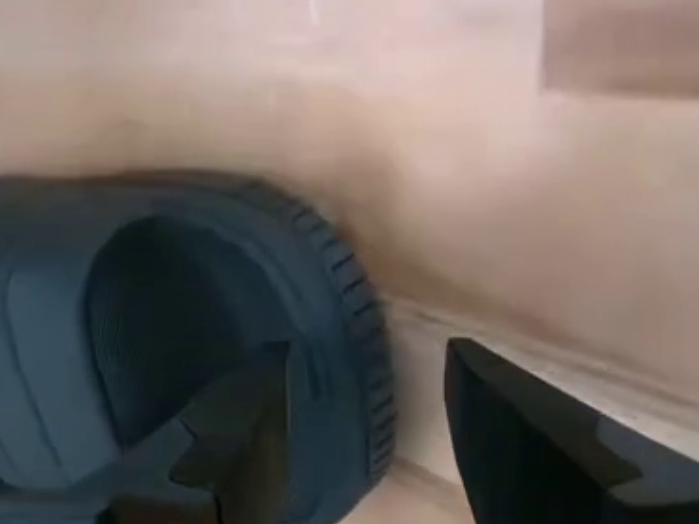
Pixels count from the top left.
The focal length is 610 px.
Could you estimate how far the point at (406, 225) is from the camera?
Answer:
12.2 centimetres.
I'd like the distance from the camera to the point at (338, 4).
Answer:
11.2 centimetres.
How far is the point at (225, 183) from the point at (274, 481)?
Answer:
7.5 centimetres.
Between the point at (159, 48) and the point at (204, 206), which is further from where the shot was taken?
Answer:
The point at (159, 48).
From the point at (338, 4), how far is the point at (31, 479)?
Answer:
14.3 centimetres.
